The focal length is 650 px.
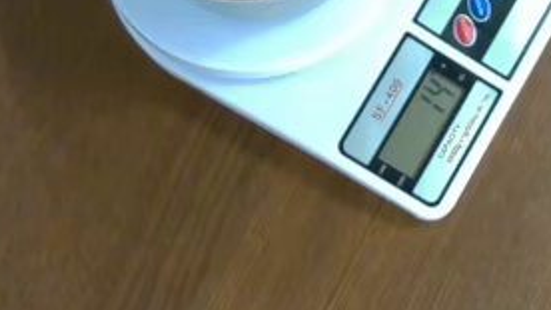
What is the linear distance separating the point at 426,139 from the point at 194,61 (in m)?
0.113

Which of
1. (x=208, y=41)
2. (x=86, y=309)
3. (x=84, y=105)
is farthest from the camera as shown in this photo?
(x=84, y=105)

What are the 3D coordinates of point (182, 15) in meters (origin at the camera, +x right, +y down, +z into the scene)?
(-0.039, -0.062, 0.312)

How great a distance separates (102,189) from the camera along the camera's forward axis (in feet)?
1.144

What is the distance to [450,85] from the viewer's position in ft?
1.024

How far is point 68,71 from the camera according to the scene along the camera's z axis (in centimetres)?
36.6

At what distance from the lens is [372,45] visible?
12.49 inches

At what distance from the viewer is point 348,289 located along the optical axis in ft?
1.038

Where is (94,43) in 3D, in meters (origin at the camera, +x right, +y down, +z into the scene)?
(-0.091, -0.057, 0.368)

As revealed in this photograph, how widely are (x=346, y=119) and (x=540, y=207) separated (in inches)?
4.21

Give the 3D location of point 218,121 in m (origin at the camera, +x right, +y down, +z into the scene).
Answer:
(-0.027, -0.016, 0.347)

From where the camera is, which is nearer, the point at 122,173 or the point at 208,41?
the point at 208,41

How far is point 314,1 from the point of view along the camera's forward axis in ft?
0.947

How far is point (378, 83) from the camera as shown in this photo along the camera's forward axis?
31.4 cm

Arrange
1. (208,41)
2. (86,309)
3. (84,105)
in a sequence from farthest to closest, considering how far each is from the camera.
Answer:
(84,105) → (86,309) → (208,41)

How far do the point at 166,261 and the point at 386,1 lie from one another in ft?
0.550

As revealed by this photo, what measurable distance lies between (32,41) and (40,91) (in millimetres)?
28

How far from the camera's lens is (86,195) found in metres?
0.350

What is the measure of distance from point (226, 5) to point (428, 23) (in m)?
0.106

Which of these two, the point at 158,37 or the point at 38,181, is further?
the point at 38,181

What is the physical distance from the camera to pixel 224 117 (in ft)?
1.137

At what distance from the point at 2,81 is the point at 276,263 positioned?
171 mm
